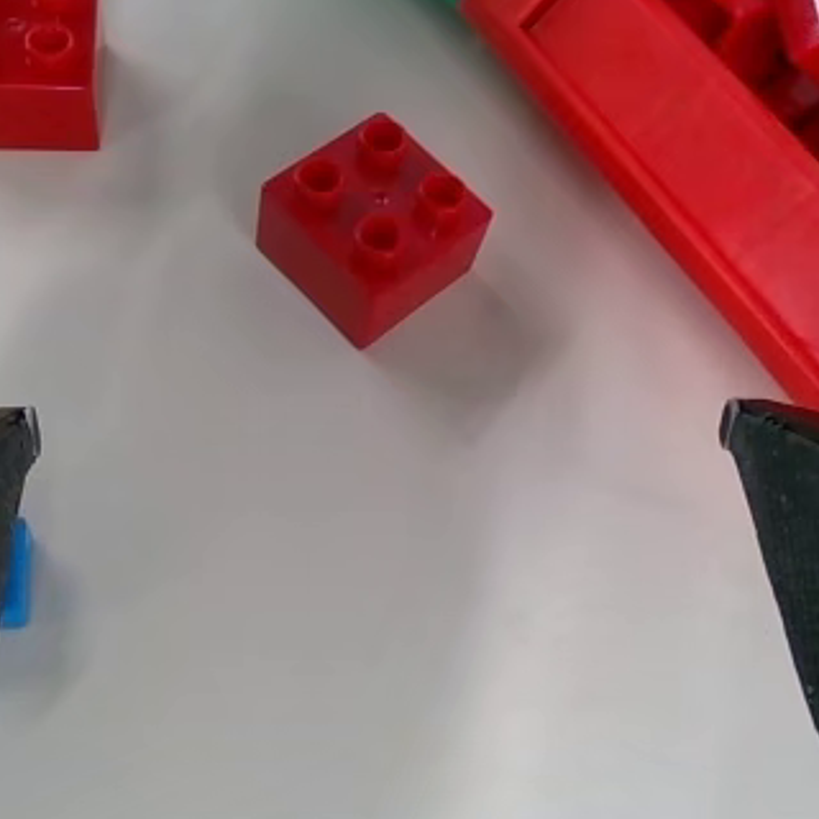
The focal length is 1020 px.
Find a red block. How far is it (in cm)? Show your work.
Pixel: (367, 226)
Edges: (304, 160), (438, 294)
Size in pixels = sqrt((438 - 304)^2 + (294 - 160)^2) = 190 px
Real size: about 3.6 cm
Depth = focal length * real size / size in pixels = 1020 * 3.6 / 190 = 19.3 cm
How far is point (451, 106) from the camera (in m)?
0.22
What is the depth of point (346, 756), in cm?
15.4
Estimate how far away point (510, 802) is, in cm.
15.4
